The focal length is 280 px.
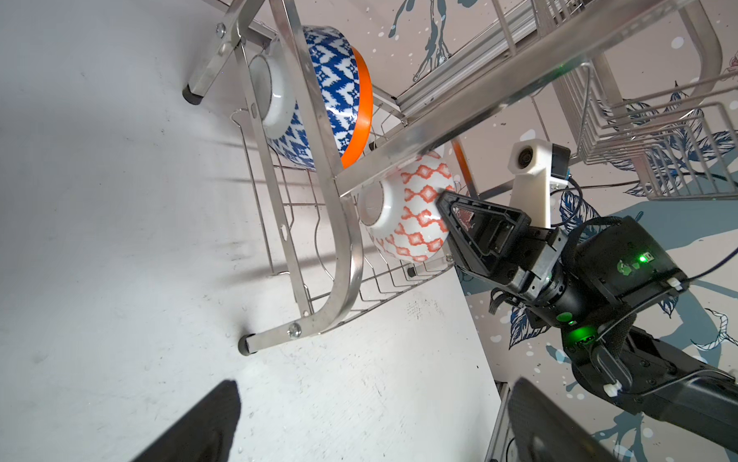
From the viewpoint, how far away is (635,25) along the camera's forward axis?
0.285 ft

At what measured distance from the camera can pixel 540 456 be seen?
78 millimetres

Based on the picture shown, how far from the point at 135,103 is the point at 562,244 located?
377 mm

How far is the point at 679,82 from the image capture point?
47.0 centimetres

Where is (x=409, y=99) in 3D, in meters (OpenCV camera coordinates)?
(0.107, -0.326, 0.739)

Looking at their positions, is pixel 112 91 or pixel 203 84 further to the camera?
pixel 203 84

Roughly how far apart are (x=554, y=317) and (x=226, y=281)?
1.074ft

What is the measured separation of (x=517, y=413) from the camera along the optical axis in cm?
8.8

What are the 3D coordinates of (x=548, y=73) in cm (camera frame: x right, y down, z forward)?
(6.4, -5.3, 9.9)

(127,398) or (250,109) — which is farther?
(250,109)

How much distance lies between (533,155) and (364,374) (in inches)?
11.49

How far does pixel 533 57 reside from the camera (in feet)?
0.324

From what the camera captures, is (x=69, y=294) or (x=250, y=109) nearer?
(x=69, y=294)

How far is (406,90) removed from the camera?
0.728m

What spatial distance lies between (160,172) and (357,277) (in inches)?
7.55

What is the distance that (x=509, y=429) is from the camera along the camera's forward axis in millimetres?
603

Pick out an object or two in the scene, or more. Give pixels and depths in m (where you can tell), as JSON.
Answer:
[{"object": "blue-and-white patterned bowl", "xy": [329, 97]}, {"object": "steel dish rack", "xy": [346, 247], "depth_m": 0.159}]

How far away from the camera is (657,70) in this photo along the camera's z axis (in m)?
0.481
